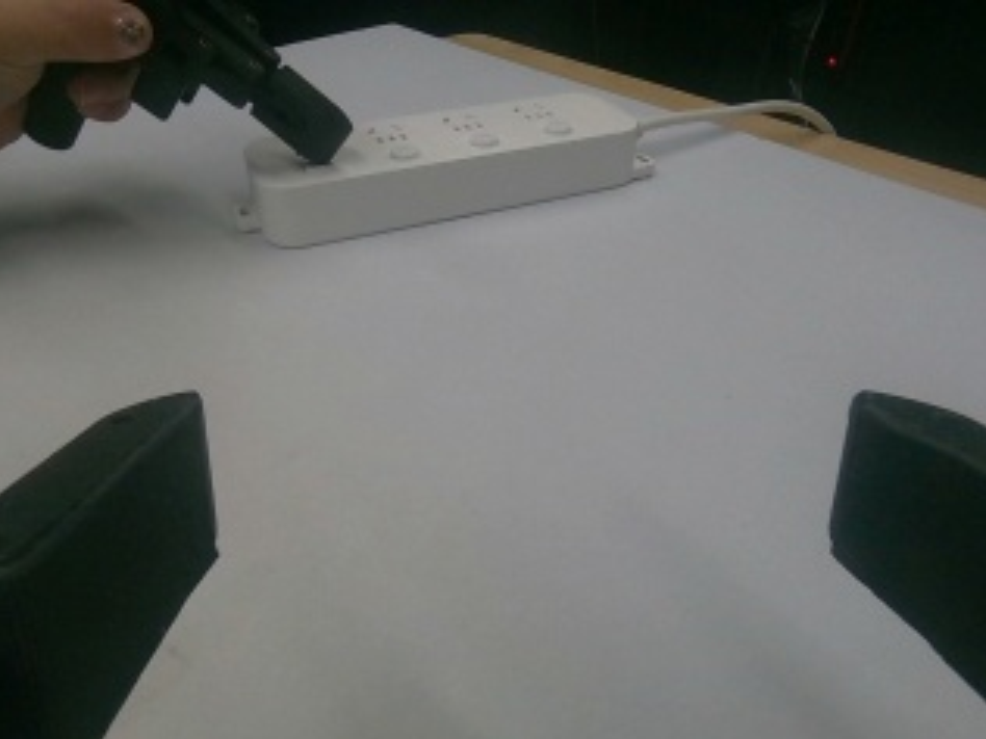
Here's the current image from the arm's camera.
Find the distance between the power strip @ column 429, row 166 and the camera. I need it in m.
~0.322 meters
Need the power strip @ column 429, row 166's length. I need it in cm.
~19.9 centimeters
